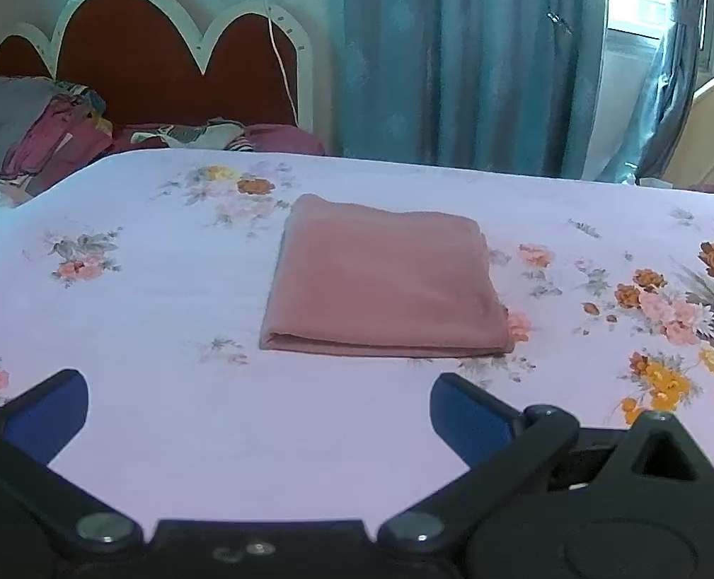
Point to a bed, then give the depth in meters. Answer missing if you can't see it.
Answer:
(161, 281), 0.580 metres
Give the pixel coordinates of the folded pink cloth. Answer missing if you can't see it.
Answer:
(384, 288)
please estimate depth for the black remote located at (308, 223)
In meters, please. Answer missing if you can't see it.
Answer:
missing
